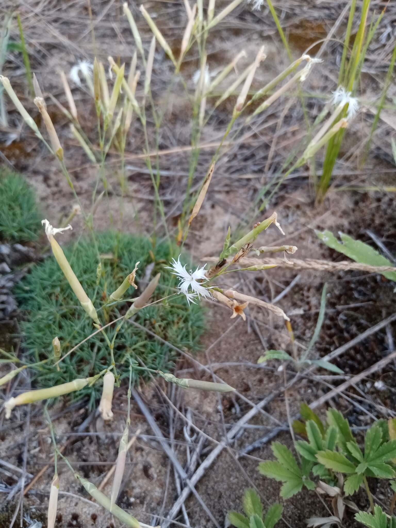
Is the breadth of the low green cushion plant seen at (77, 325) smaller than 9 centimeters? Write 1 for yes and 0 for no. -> 1
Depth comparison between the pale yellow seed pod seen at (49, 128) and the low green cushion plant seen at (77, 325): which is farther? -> The low green cushion plant is the more distant one.
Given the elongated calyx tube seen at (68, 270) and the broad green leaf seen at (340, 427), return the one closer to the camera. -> The elongated calyx tube is in front.
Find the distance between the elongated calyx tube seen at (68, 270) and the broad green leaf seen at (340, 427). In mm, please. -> I'd say 113 millimeters.
